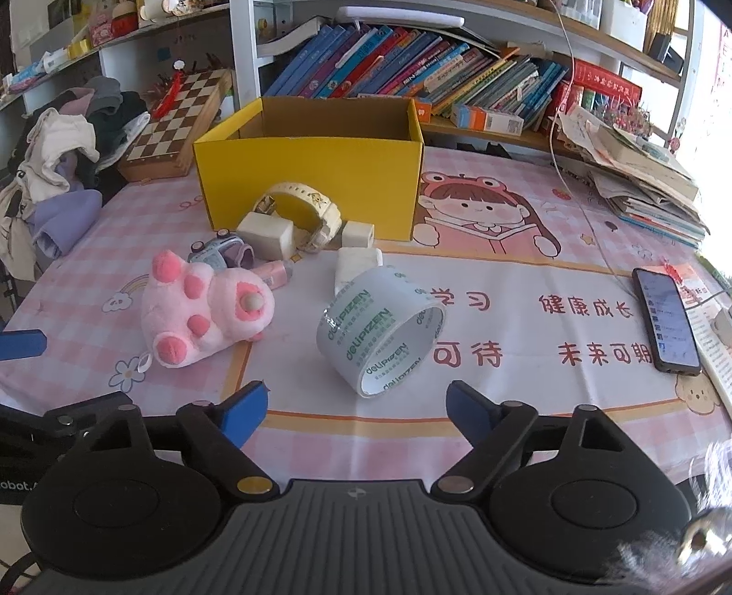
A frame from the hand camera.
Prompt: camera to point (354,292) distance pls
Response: 0.209 meters

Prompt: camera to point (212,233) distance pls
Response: 0.388 meters

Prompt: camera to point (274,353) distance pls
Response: 0.272 meters

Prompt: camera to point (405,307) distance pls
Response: 0.198 meters

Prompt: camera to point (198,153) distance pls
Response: 0.312 meters

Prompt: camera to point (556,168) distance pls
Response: 0.571 meters

